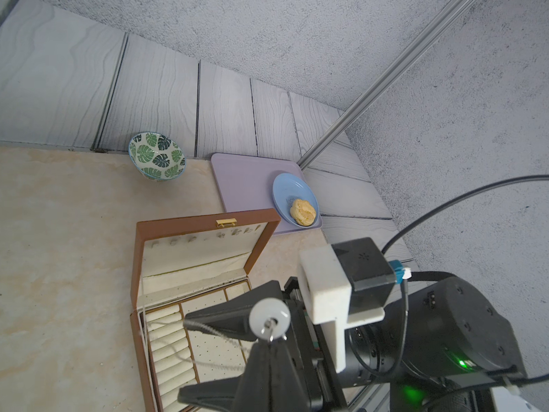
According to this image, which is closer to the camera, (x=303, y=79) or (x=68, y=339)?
(x=68, y=339)

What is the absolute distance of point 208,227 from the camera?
0.33 metres

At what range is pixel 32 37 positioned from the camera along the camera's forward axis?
0.33 m

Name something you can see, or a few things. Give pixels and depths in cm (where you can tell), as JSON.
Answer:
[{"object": "leaf-patterned bowl", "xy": [156, 156], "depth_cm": 56.2}, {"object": "jewelry chain", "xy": [209, 328]}, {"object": "small white disc", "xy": [269, 316]}]

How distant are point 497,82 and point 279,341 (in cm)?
78.6

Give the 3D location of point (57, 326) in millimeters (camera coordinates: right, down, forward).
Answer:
(-341, 176, 332)

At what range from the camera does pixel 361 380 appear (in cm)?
18.5

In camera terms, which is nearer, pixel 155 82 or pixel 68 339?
pixel 68 339

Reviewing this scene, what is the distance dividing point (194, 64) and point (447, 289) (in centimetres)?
52.5

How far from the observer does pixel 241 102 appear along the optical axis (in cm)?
59.4

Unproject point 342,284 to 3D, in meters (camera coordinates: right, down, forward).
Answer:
(0.033, 0.037, 0.114)

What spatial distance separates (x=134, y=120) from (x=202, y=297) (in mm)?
382

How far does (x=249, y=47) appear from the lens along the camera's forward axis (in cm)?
49.7

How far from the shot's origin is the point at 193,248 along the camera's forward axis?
1.198ft

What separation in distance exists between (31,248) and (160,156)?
0.30m

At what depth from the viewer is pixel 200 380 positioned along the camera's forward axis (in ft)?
1.19

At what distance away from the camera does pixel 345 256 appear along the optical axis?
0.422ft
